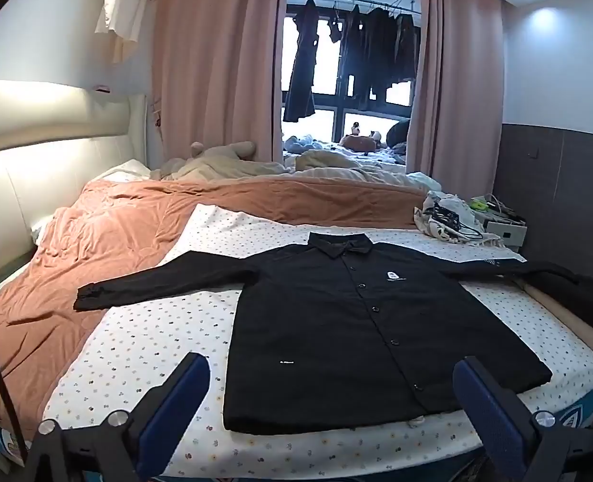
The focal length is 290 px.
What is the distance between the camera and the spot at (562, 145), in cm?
123 cm
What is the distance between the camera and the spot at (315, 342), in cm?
43 cm
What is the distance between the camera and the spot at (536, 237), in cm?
151 cm
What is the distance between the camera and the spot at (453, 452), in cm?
26 cm
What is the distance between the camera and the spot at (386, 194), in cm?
122 cm
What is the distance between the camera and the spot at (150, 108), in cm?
175 cm
